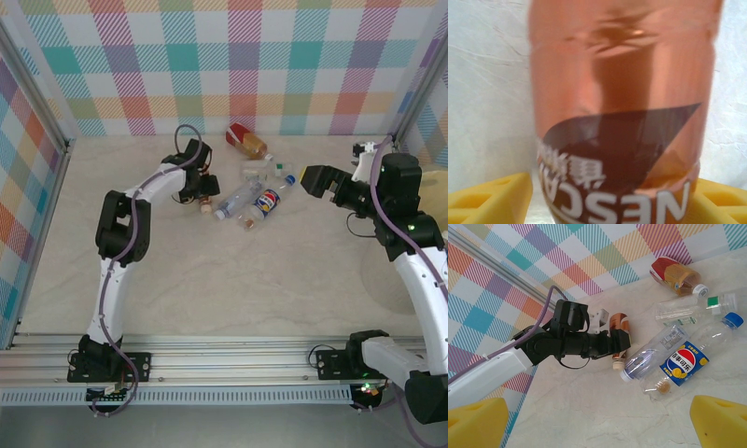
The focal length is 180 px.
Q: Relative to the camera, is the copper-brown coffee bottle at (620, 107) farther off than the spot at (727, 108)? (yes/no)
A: No
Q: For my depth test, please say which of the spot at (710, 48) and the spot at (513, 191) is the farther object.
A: spot at (710, 48)
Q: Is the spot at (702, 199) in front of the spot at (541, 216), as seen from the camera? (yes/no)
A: Yes
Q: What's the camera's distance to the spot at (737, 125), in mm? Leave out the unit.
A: 116
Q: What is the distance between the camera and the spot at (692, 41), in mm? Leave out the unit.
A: 102
